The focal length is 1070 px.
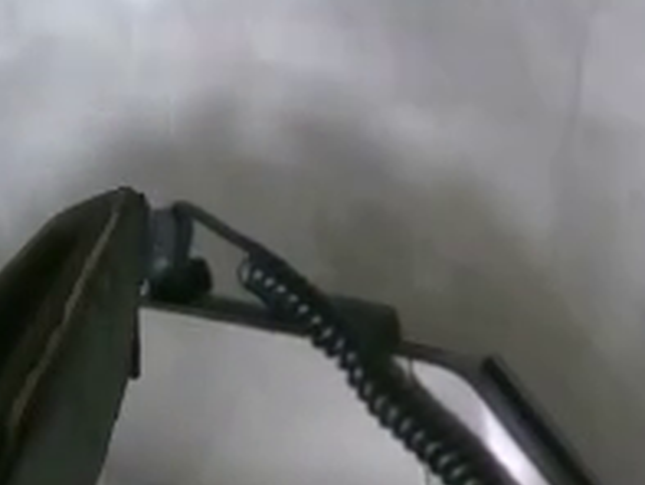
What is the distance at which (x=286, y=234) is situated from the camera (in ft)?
2.65

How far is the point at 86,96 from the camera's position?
2.856 ft

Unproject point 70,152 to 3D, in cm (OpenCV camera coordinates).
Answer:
(-19.1, -7.0, 87.4)

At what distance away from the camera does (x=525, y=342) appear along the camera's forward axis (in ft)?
2.43

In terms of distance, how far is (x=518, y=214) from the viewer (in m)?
0.75

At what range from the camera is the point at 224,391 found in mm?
550

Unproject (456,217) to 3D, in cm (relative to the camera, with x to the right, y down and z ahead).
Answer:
(9.9, -1.8, 76.4)

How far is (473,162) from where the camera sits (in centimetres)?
76.1

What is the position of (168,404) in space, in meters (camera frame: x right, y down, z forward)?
(-0.075, 0.083, 0.562)

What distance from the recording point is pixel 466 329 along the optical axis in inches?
29.74

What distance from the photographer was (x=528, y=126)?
0.75 meters

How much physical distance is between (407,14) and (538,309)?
23.5 cm

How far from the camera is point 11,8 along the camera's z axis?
895mm

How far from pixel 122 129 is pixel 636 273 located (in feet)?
1.34
